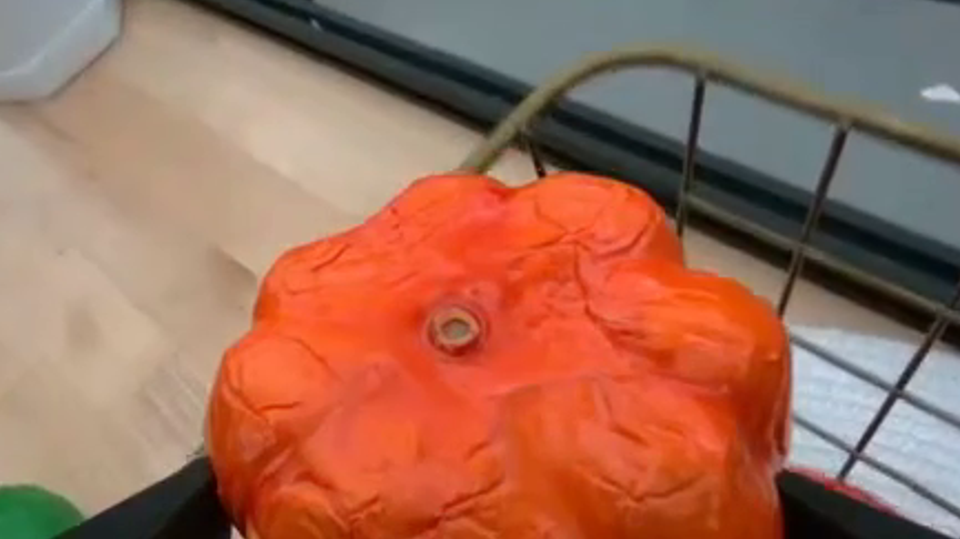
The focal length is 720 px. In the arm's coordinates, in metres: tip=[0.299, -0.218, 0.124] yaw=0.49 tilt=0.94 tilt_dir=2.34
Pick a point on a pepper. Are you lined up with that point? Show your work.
Pepper: at (508, 438)
Spot straight below the gripper: (471, 483)
Error right in the image: about 0.012 m
Error up in the image: about -0.005 m, after correcting for the viewing angle (in raw pixels, the point is above the landing spot)
Image right, in the arm's axes = (cos(yaw), sin(yaw)) = (cos(0.49), sin(0.49)) = (0.882, 0.471)
Image up, in the arm's axes = (-sin(yaw), cos(yaw)) = (-0.471, 0.882)
Move = error right * image right + error up * image up = 0.012 * (0.882, 0.471) + (-0.005) * (-0.471, 0.882) = (0.013, 0.001) m
Goal = tip + move = (0.299, -0.218) + (0.013, 0.001) = (0.312, -0.217) m
Distance to move = sqrt(0.013^2 + 0.001^2) = 0.013 m
Lined up (within 0.02 m)? 0.013 < 0.02, so yes
